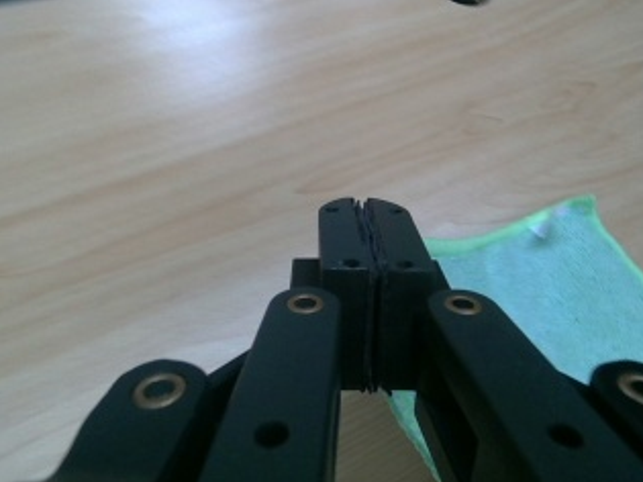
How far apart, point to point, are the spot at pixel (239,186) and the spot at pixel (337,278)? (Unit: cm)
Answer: Estimated: 17.2 centimeters.
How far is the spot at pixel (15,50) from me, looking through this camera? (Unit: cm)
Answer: The spot at pixel (15,50) sits about 27.7 centimeters away.
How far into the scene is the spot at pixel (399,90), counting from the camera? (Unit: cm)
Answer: About 30.3 centimeters.
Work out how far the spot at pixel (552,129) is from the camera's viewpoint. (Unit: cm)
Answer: 30.4 centimeters from the camera.
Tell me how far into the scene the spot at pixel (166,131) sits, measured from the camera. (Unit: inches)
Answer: That's 10.3 inches.
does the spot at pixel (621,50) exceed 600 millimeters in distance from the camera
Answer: Nope
